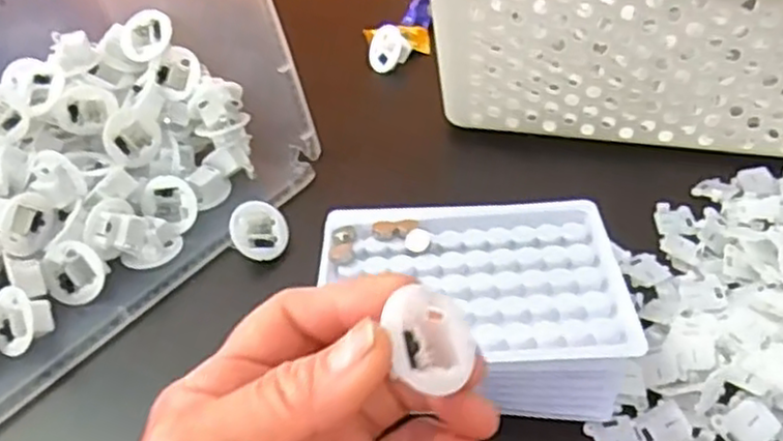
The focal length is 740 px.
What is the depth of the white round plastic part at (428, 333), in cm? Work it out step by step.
Endpoints: (428, 287), (428, 395)
Actual size ≈ 3.2 cm
Size in the image = 395 − 287 = 108 px
Depth = focal length × actual size / size in the image = 740 × 3.2 / 108 = 21.9 cm
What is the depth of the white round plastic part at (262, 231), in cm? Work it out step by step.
Endpoints: (228, 230), (289, 230)
Actual size ≈ 3.4 cm
Size in the image = 289 − 228 = 61 px
Depth = focal length × actual size / size in the image = 740 × 3.4 / 61 = 41.2 cm
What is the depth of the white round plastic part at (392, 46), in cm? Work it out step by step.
Endpoints: (386, 24), (386, 73)
Actual size ≈ 3.6 cm
Size in the image = 73 − 24 = 49 px
Depth = focal length × actual size / size in the image = 740 × 3.6 / 49 = 54.4 cm
